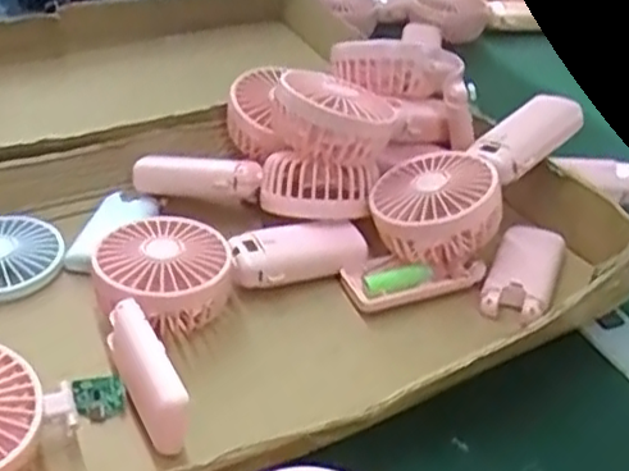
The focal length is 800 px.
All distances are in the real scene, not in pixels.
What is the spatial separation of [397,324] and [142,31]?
514mm

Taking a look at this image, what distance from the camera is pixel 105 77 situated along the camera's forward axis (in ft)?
2.753

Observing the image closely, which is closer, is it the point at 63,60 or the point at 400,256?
the point at 400,256

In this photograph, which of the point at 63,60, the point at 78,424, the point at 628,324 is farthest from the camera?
the point at 63,60

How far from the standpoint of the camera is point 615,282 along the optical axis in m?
0.507

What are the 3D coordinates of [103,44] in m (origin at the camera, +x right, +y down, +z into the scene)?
(-0.231, -0.210, 0.877)

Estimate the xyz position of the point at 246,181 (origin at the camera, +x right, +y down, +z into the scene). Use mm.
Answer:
(-51, -41, 598)

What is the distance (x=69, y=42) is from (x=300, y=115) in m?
0.406

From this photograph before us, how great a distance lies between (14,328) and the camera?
0.551 meters

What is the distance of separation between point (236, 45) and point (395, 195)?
424 mm

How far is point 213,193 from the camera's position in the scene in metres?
0.600

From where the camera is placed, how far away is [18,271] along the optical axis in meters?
0.554

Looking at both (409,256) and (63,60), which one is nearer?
(409,256)

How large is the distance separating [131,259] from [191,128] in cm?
18.0

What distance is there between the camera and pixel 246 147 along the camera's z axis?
65.0cm

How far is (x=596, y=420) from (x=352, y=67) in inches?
12.59

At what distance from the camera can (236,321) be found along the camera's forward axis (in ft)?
1.749

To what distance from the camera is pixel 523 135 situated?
578mm

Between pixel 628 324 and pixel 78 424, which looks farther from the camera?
pixel 628 324

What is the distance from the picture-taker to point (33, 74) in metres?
0.823

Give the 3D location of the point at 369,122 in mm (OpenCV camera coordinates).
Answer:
(38, -78, 552)

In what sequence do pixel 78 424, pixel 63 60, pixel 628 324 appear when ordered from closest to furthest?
pixel 78 424 → pixel 628 324 → pixel 63 60

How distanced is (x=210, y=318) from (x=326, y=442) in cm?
14.1
